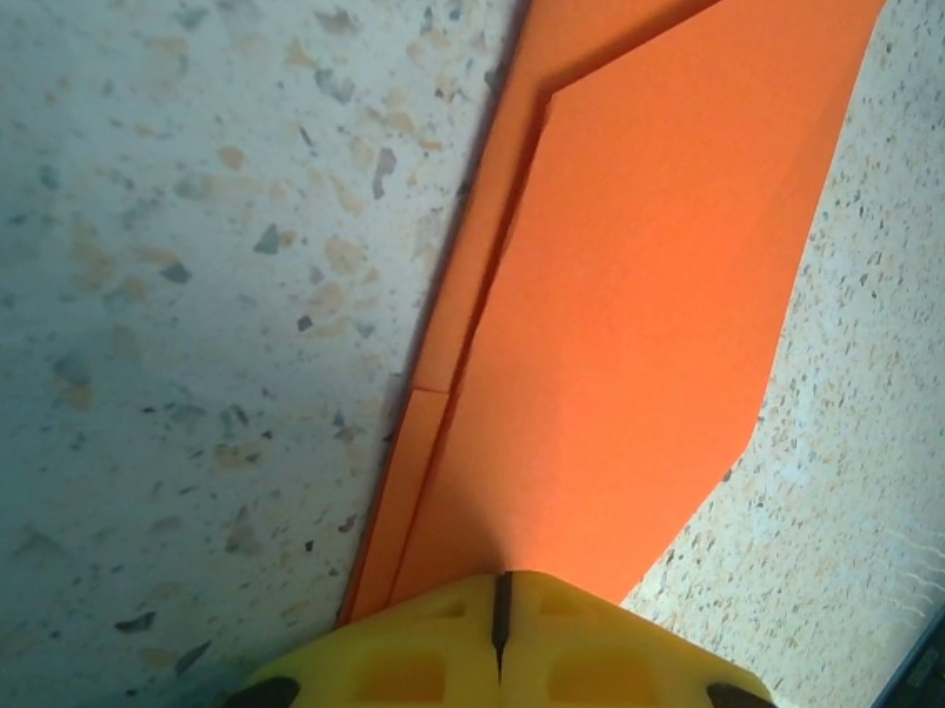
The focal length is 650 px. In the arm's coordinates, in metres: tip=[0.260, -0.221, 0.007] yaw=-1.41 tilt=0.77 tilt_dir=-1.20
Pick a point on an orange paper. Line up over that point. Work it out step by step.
Orange paper: at (589, 380)
Going straight down, the gripper lands at: (489, 601)
Offset right in the image ~ 0.017 m
Offset up in the image ~ 0.031 m
Image right, in the arm's axes = (cos(yaw), sin(yaw)) = (cos(-1.41), sin(-1.41)) = (0.160, -0.987)
Image up, in the arm's axes = (-sin(yaw), cos(yaw)) = (0.987, 0.160)
Move = offset right * image right + offset up * image up = 0.017 * (0.160, -0.987) + 0.031 * (0.987, 0.160) = (0.033, -0.012) m
Goal = tip + move = (0.260, -0.221) + (0.033, -0.012) = (0.293, -0.233) m
Distance to move = sqrt(0.033**2 + (-0.012)**2) = 0.035 m
Lined up before moving (within 0.02 m)? 0.035 >= 0.02, so no
